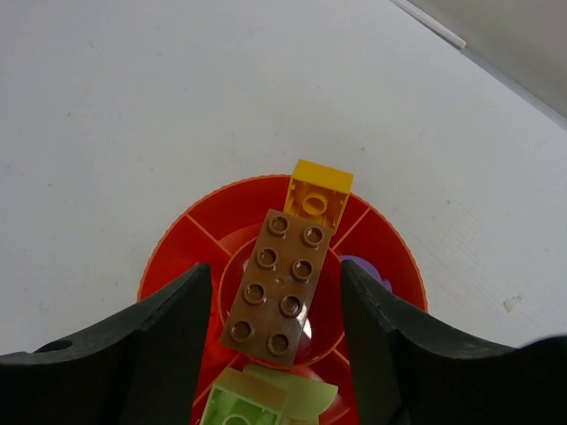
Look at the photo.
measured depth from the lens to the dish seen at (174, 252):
21.7 cm
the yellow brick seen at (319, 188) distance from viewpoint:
20.6 cm
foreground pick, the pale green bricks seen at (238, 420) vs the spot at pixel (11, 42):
The pale green bricks seen at (238, 420)
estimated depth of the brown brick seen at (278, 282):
16.2 cm
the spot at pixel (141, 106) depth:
35.5 cm
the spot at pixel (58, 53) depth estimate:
37.6 cm
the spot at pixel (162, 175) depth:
32.9 cm
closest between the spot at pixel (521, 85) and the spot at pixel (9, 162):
The spot at pixel (9, 162)
